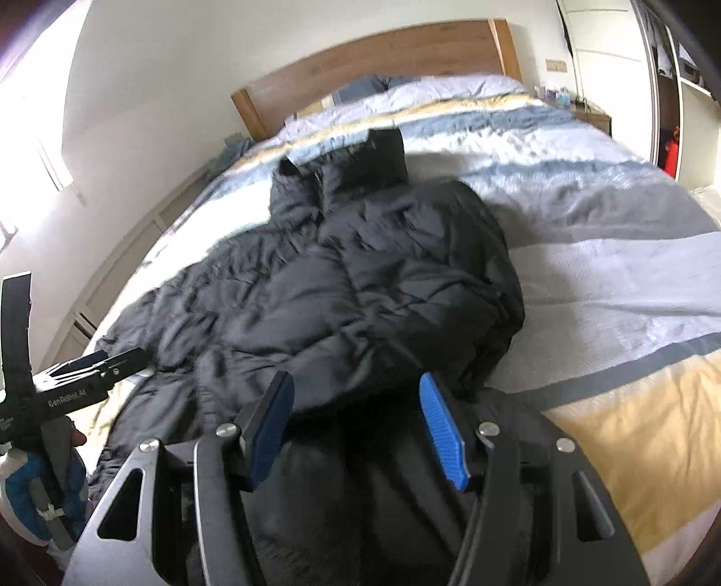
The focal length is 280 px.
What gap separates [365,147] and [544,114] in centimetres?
77.2

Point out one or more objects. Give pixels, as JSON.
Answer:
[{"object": "bed", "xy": [609, 280]}]

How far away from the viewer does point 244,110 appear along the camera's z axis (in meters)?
1.46

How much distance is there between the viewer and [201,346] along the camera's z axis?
29.0 centimetres

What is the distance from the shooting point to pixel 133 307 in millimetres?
465

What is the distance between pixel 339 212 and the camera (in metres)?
0.41

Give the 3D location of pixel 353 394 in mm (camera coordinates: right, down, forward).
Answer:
(-2, 59, 171)

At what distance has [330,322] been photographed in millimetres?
197

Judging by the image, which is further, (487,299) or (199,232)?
(199,232)

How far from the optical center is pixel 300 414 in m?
0.17

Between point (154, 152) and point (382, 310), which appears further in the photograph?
point (154, 152)

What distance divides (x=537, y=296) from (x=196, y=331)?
405 millimetres

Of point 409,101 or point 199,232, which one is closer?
point 199,232

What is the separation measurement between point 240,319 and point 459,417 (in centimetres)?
23.4

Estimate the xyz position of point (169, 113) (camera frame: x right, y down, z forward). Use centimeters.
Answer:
(-135.5, -137.5, 129.2)

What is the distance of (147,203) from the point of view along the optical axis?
1275mm

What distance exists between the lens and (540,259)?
0.27 metres

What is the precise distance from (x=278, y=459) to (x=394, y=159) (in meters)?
0.48
